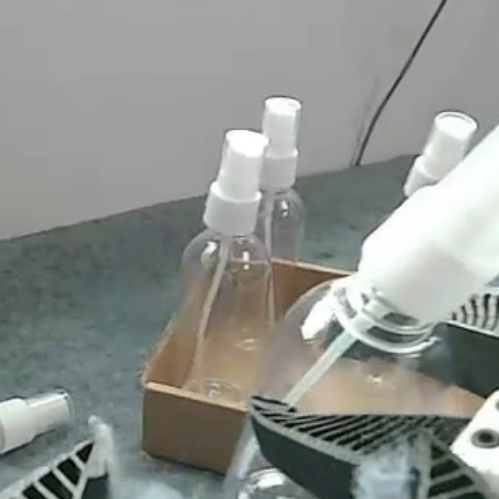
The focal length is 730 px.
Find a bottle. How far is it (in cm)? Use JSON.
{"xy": [226, 267], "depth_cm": 33.2}
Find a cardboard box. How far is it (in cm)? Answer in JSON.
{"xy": [190, 429], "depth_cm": 33.2}
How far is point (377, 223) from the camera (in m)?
0.584
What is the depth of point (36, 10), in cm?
47.1
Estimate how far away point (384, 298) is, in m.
0.151
